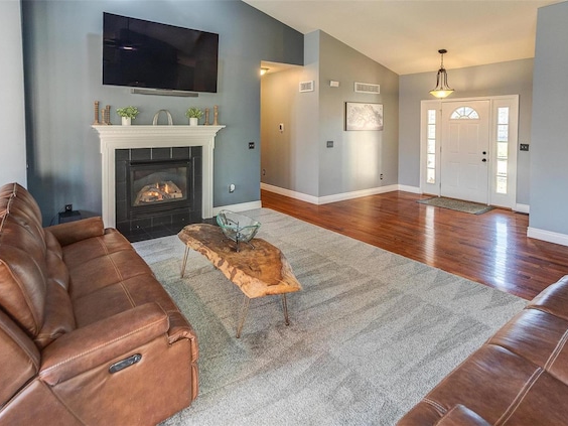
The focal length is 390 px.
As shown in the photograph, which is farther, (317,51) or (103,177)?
(317,51)

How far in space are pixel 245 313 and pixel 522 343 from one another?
1.52 meters

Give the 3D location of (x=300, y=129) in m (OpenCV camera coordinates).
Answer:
(0.30, -1.54, 7.18)

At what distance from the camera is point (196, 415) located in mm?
1868

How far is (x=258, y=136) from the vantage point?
6.39 m

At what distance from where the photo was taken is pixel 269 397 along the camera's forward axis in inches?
78.9

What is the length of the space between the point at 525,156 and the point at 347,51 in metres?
3.42

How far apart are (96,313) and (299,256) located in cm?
256

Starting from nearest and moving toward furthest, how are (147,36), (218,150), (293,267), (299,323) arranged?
(299,323) → (293,267) → (147,36) → (218,150)

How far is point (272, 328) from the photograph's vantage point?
8.79 ft

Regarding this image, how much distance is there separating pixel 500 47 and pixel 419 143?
231cm

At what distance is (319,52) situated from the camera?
6535 millimetres

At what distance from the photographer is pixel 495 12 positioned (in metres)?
4.87

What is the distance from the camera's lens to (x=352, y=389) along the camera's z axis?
208 cm

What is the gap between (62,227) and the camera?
299cm

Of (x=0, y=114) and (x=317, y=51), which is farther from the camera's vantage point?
(x=317, y=51)

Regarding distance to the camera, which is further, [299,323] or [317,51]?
[317,51]

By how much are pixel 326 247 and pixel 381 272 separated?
0.91 m

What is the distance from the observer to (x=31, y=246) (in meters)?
1.85

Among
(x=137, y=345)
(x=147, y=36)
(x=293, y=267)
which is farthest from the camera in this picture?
(x=147, y=36)

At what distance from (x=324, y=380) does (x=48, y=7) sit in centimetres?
489

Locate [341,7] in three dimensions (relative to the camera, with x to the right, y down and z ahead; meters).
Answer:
(0.82, -2.92, 5.54)

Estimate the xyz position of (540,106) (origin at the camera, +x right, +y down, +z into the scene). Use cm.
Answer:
(303, -127, 469)
